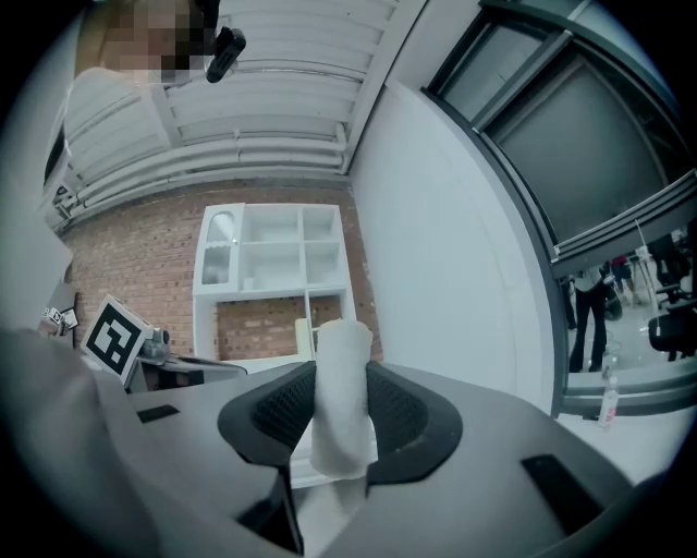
Input: Locate the roll with one point.
Output: x=340, y=393
